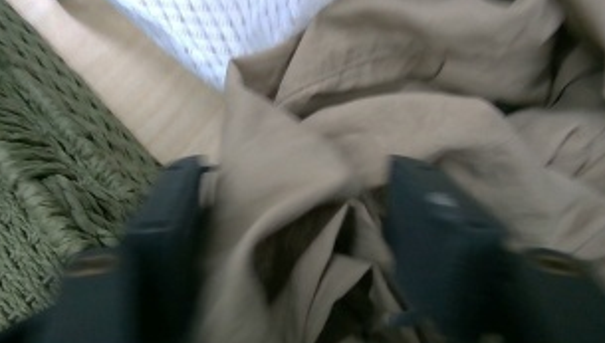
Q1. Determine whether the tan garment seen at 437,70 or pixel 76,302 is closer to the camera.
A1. pixel 76,302

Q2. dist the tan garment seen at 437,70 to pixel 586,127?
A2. approx. 0.062 m

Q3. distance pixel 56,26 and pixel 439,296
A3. approx. 0.281 m

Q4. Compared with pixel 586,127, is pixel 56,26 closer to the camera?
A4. nope

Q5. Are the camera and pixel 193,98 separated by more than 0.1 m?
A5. yep

